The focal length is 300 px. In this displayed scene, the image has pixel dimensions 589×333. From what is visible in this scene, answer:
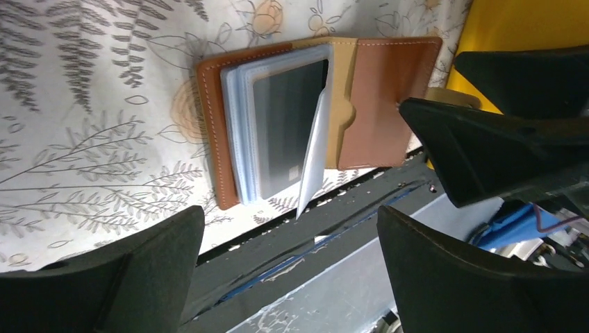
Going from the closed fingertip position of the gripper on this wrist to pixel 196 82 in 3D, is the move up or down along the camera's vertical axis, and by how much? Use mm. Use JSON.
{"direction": "up", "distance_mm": 63}

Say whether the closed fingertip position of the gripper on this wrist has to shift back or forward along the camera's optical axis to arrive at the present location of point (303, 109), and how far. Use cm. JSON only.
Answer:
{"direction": "forward", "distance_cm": 3.5}

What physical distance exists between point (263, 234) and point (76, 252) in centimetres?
13.1

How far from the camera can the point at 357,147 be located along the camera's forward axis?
0.233 m

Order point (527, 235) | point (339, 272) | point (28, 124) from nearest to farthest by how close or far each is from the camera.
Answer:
1. point (28, 124)
2. point (339, 272)
3. point (527, 235)

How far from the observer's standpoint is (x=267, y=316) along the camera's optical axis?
1.116ft

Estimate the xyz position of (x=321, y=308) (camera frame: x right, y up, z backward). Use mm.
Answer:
(37, -200, -428)

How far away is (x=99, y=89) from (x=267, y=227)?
0.537 ft

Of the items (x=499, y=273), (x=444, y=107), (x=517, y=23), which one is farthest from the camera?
(x=517, y=23)

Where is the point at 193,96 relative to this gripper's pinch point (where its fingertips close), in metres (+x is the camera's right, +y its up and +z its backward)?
(-0.051, 0.057, -0.006)

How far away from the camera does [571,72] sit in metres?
0.197

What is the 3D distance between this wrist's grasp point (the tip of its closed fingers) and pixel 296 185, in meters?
0.094

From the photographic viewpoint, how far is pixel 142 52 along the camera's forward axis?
0.429ft

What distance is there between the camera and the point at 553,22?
212 mm

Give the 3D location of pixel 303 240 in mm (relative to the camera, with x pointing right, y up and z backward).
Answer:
(8, -71, -299)

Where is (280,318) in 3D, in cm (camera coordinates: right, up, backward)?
(-1.8, -18.1, -36.2)

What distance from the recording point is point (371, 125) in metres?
0.222

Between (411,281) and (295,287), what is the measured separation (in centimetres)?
25.4

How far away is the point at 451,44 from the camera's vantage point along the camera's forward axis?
0.854ft

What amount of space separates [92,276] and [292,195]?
188 millimetres

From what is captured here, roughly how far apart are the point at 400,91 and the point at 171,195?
0.551ft

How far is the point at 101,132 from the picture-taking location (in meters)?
0.139

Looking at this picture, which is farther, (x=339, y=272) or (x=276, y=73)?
(x=339, y=272)

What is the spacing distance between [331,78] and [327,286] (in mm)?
298

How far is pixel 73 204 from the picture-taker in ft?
0.491

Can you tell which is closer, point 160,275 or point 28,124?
point 160,275

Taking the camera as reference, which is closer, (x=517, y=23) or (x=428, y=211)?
(x=517, y=23)
